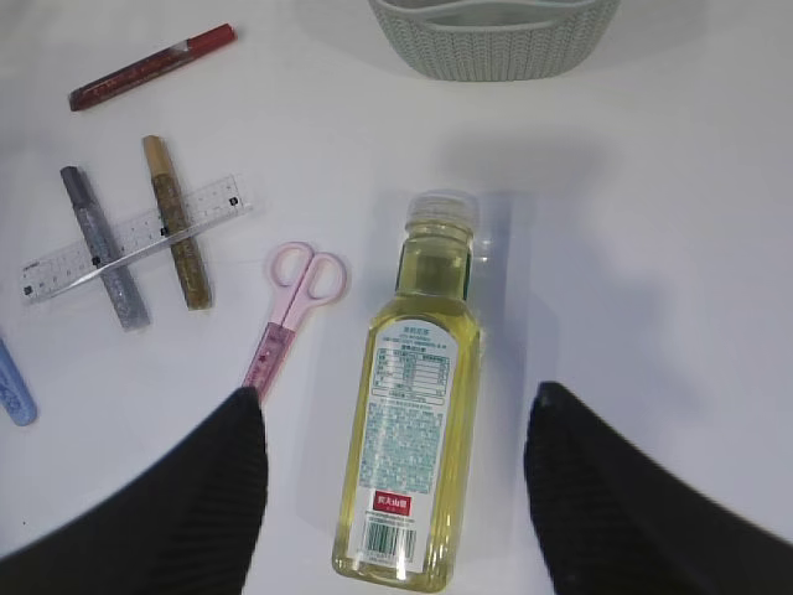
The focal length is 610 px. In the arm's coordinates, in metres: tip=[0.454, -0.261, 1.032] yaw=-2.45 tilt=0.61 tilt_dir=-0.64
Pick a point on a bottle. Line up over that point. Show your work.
Bottle: pixel (415, 410)
Spot straight below the gripper: (447, 387)
Offset right in the image ≈ -0.015 m
Offset up in the image ≈ -0.011 m
Image right, in the arm's axes = (cos(yaw), sin(yaw)) = (cos(-2.45), sin(-2.45)) = (-0.770, -0.638)
Image up, in the arm's axes = (-sin(yaw), cos(yaw)) = (0.638, -0.770)
Move = offset right * image right + offset up * image up = -0.015 * (-0.770, -0.638) + (-0.011) * (0.638, -0.770) = (0.005, 0.018) m
New position = tip + move = (0.454, -0.261) + (0.005, 0.018) = (0.459, -0.243) m
Distance to move = sqrt(0.005^2 + 0.018^2) = 0.019 m
Lined up to begin with (within 0.02 m)? 0.019 < 0.02, so yes
